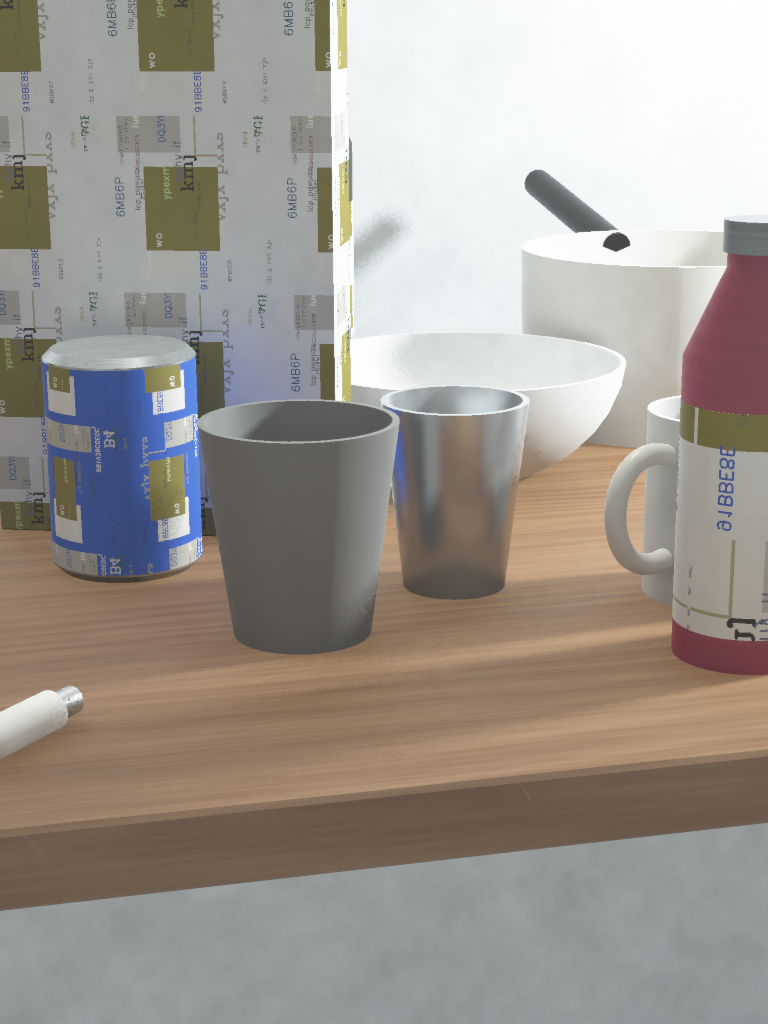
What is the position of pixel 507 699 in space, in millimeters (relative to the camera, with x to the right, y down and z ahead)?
(49, 75, 715)

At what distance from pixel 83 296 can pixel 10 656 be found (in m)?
0.23

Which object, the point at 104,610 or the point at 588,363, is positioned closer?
the point at 104,610

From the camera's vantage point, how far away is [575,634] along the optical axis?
789 mm

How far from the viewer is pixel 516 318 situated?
1.56 meters

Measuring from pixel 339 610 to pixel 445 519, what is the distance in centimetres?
8.5

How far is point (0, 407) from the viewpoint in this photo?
3.078 feet

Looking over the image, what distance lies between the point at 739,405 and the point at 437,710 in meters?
0.17

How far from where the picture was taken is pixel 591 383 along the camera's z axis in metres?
1.00

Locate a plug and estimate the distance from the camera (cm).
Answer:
[37,718], 66.8 cm

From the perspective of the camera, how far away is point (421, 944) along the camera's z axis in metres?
1.71

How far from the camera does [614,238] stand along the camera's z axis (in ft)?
4.18

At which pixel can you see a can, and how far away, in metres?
(123, 457), 0.844 metres

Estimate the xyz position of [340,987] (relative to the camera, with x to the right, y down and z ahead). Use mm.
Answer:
(-41, 451, 1697)

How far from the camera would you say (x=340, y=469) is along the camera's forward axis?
737 millimetres

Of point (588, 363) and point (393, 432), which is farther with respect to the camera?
point (588, 363)

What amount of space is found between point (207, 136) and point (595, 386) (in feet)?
0.86

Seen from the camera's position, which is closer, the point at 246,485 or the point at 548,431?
the point at 246,485

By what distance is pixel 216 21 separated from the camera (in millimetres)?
870
